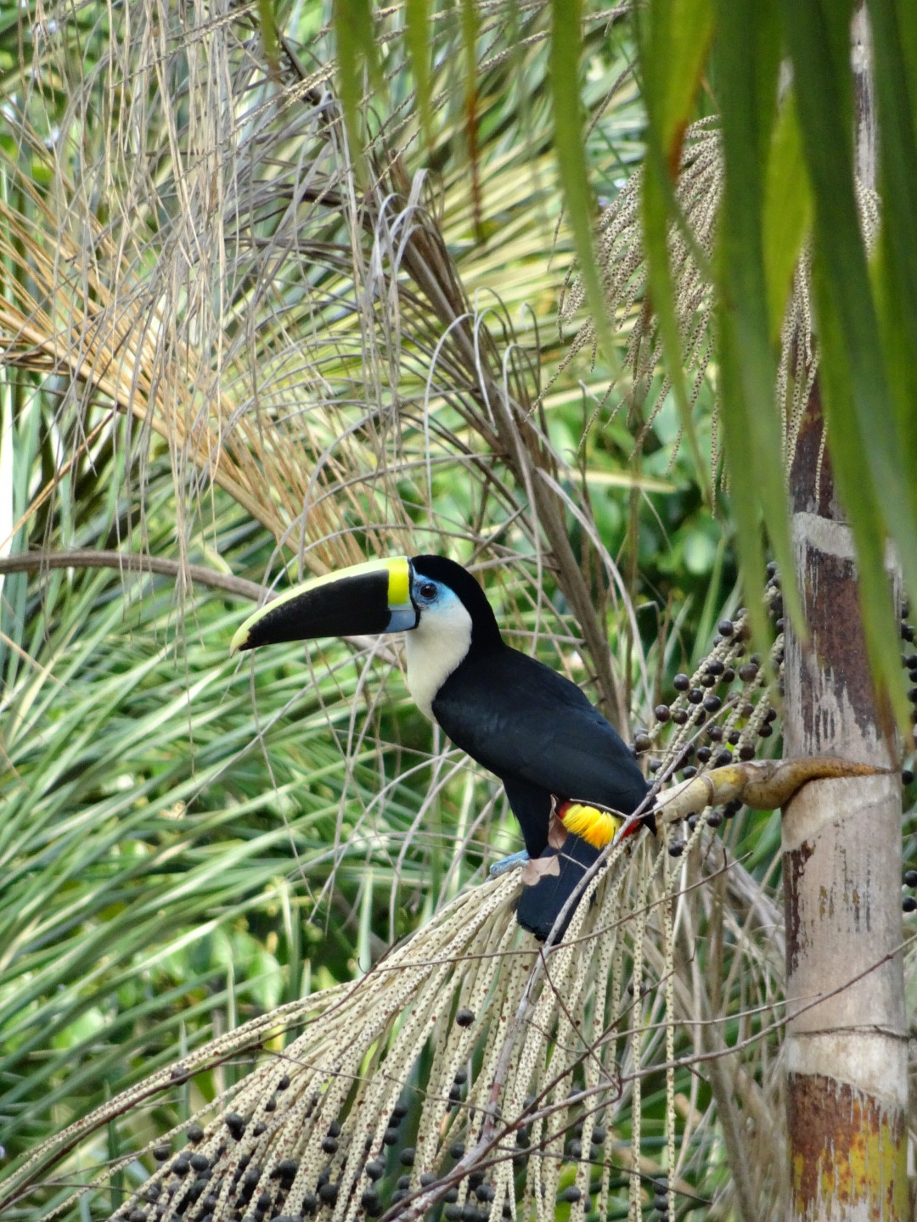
Can you tell how far the toucan is from the camera?
1.90 metres.
